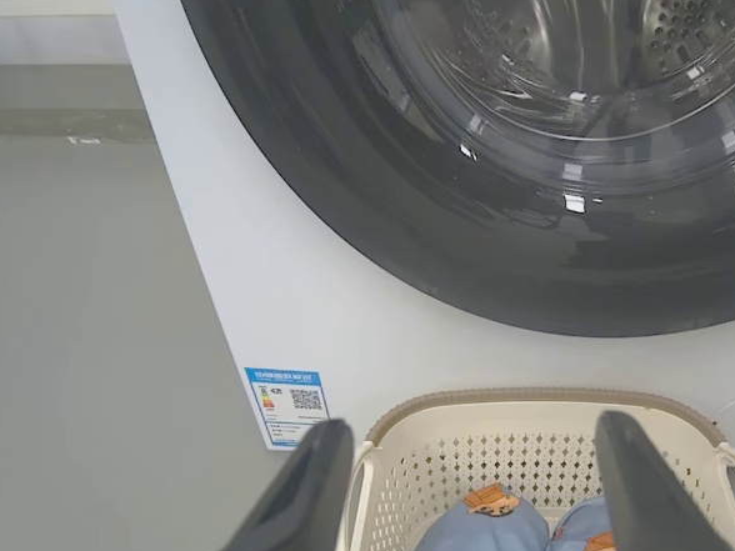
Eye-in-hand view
- deeper of the basket seen at <543, 399> and the surface at <665, 321>: The basket seen at <543, 399>
- the door seen at <319, 138> distance from viewpoint: 38.8 cm
- range to the surface at <420, 276>: 42.9 cm
- the surface at <453, 339> camera distance: 50.4 cm
- the surface at <260, 46> distance from viewpoint: 36.4 cm
- the surface at <99, 41>-the surface at <333, 41> closer to camera: The surface at <333, 41>
